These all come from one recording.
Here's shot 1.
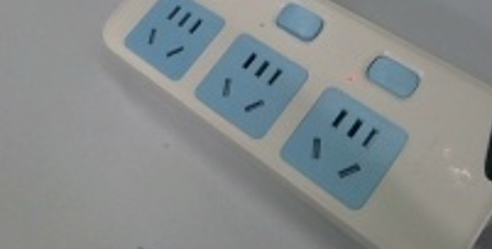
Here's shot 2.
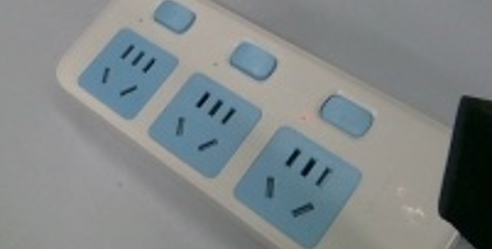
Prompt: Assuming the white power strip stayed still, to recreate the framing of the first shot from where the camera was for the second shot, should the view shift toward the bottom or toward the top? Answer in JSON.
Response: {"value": "toward the bottom"}

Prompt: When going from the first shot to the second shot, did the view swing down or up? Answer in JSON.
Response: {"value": "up"}

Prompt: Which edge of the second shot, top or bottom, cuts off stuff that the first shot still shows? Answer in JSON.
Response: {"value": "bottom"}

